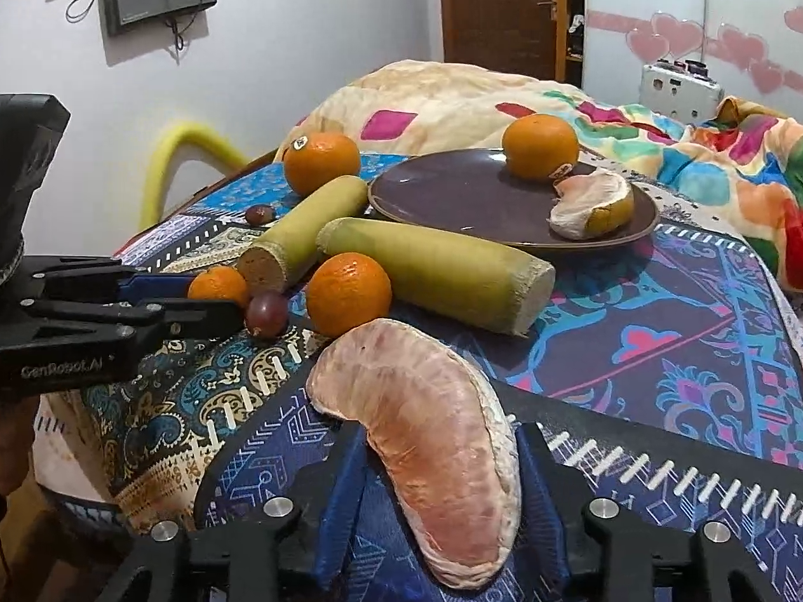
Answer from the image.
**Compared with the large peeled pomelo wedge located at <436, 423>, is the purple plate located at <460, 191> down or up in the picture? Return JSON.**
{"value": "up"}

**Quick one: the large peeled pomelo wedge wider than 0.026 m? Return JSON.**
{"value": true}

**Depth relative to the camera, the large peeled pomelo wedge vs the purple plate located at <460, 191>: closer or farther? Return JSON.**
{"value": "closer"}

